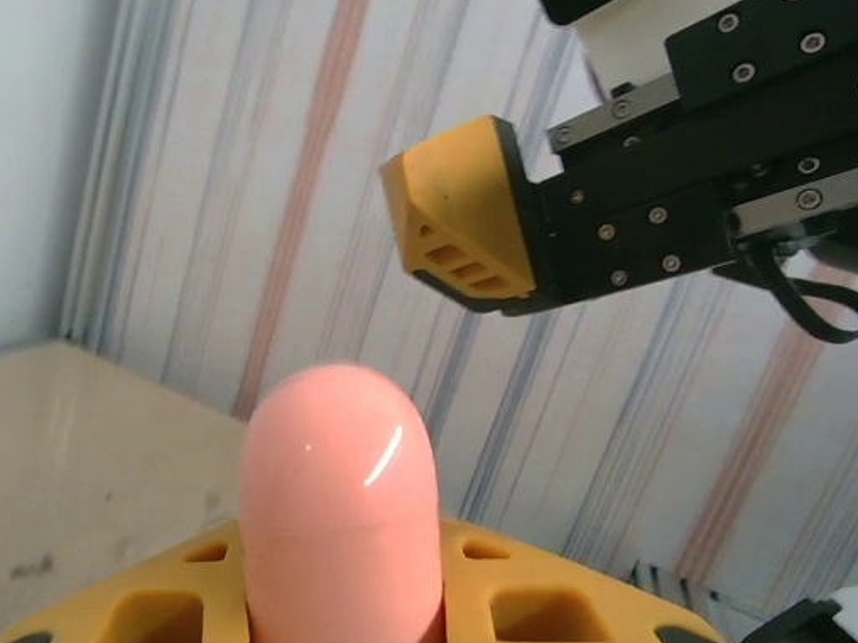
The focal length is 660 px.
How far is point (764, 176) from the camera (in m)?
0.187
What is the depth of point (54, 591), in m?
0.430
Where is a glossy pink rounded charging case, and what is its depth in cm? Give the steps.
Location: (338, 490)
Edge pixels: (243, 550), (440, 540)
Size in pixels = sqrt((440 - 243)^2 + (550 - 540)^2) = 197 px
Real size ≈ 2.0 cm
Depth = focal length * real size / size in pixels = 660 * 2.0 / 197 = 6.7 cm
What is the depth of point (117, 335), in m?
0.865
